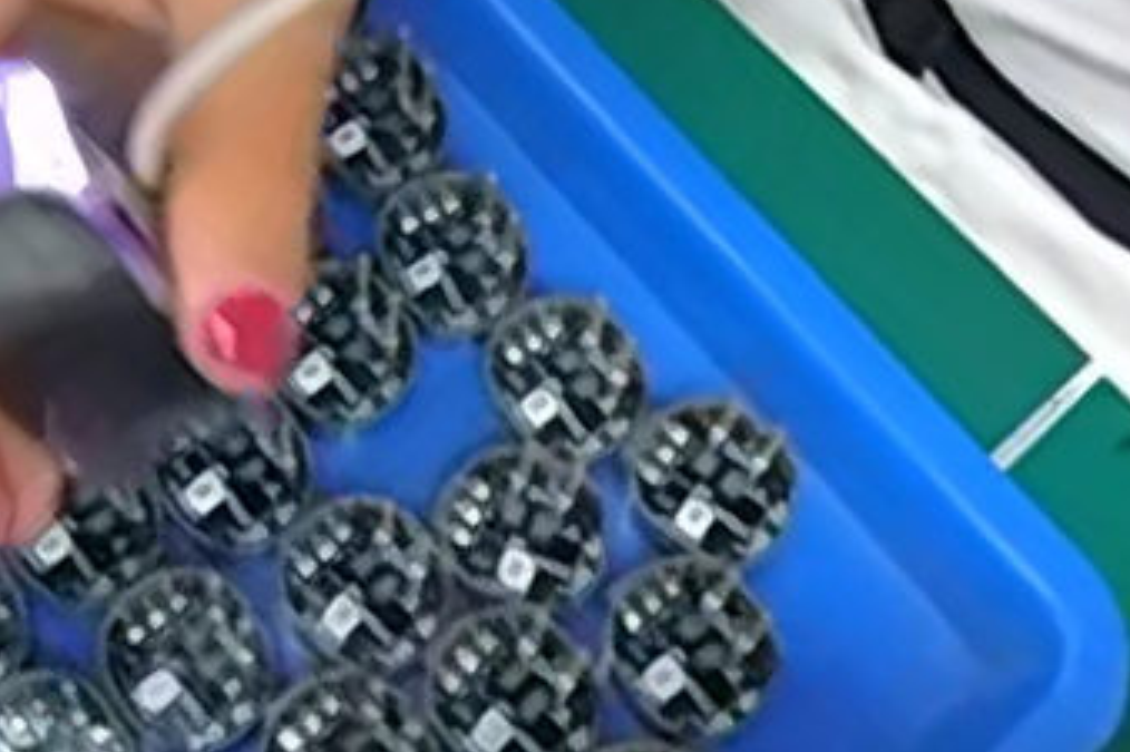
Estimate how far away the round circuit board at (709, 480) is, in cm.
32.2
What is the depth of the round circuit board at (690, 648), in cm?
31.0
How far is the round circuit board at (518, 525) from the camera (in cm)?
31.9
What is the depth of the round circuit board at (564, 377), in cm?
33.0
